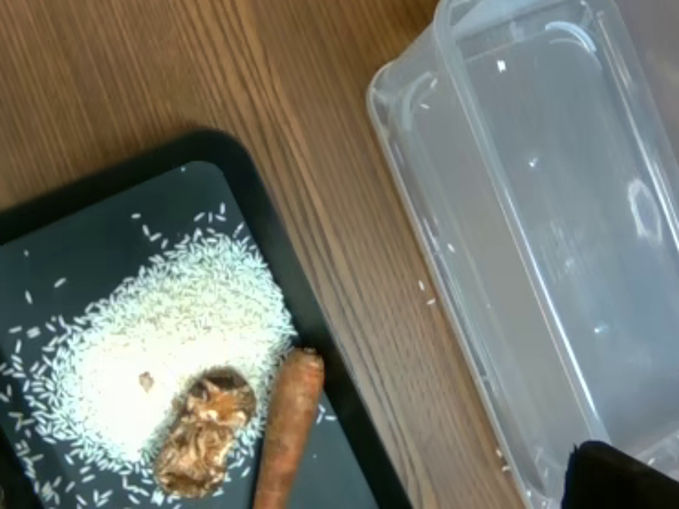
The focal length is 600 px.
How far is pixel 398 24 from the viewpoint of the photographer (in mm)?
375

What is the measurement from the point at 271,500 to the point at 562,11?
0.35m

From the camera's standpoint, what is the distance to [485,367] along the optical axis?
38.0cm

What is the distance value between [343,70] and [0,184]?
0.675 ft

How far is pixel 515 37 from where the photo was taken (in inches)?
15.30

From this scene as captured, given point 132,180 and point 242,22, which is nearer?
point 132,180

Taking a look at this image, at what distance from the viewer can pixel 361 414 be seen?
355mm

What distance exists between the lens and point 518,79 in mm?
391

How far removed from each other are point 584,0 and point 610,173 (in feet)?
0.37

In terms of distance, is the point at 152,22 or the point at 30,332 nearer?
the point at 30,332

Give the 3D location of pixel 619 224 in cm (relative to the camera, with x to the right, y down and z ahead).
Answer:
(18.6, -2.0, 41.6)

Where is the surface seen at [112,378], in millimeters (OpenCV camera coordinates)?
(-124, 67, 314)

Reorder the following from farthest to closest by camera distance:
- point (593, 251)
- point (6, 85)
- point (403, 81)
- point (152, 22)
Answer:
point (593, 251)
point (403, 81)
point (152, 22)
point (6, 85)

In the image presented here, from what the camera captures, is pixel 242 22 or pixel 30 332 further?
pixel 242 22

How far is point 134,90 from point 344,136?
0.12 m

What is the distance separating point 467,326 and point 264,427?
0.458 feet

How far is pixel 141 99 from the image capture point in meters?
0.32

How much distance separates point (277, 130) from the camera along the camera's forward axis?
1.142 feet

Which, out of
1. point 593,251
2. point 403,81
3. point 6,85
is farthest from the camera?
point 593,251

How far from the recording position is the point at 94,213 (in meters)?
0.31

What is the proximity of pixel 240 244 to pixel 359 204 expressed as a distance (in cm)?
7.7

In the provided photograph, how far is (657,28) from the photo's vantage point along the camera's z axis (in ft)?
1.26

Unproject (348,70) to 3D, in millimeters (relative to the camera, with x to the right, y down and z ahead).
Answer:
(5, -112, 363)
